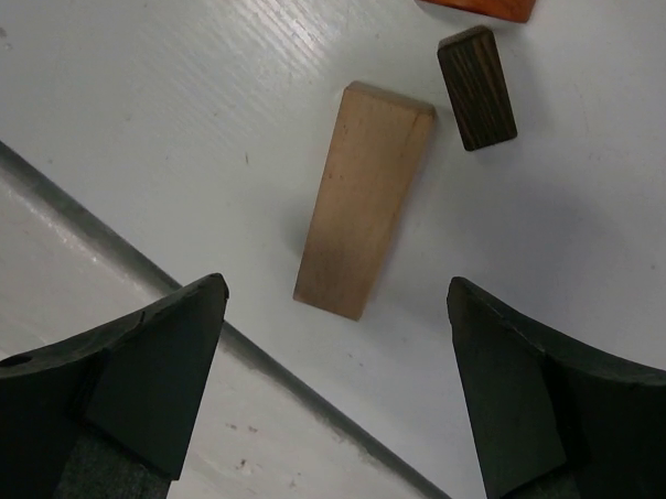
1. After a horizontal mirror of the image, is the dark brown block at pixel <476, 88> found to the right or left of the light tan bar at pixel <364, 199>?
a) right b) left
b
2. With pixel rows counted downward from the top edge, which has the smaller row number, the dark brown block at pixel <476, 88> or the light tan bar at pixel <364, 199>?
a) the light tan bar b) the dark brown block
b
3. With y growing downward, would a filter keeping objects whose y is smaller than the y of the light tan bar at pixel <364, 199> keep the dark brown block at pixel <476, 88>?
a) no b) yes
b
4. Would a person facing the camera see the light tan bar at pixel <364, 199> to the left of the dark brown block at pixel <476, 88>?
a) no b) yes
a
